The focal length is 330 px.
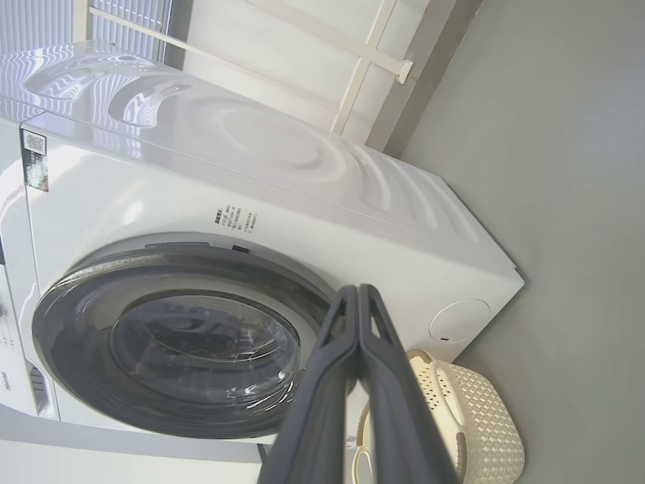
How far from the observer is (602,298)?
0.36 m

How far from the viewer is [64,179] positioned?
1.137 ft

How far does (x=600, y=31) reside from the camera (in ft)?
1.48

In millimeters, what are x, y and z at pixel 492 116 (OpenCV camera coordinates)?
(364, -268, 670)

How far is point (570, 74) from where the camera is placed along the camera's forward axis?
49.2 cm

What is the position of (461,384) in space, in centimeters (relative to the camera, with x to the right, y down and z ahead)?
(19.4, 20.1, 44.3)

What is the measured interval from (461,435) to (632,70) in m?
0.53

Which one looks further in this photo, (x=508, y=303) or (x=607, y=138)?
(x=508, y=303)

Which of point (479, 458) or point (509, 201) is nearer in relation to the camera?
point (479, 458)

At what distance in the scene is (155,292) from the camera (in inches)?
16.57

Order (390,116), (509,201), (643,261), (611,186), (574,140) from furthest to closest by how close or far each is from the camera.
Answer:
1. (390,116)
2. (509,201)
3. (574,140)
4. (611,186)
5. (643,261)

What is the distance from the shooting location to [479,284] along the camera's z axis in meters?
0.45

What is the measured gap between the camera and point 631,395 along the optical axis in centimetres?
30.0

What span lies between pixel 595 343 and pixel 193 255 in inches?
18.48

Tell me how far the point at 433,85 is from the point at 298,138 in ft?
1.95

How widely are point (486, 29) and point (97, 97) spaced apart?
2.807 feet

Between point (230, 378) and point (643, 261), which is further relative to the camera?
point (230, 378)

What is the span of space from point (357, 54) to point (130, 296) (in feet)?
3.01

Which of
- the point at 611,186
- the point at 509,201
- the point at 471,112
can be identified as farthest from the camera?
the point at 471,112

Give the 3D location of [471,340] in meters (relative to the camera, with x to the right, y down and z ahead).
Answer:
(0.245, 0.162, 0.518)

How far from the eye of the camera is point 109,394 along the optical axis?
20.30 inches

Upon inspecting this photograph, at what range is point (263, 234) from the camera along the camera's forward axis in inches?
15.34

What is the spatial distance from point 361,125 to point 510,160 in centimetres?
65.8
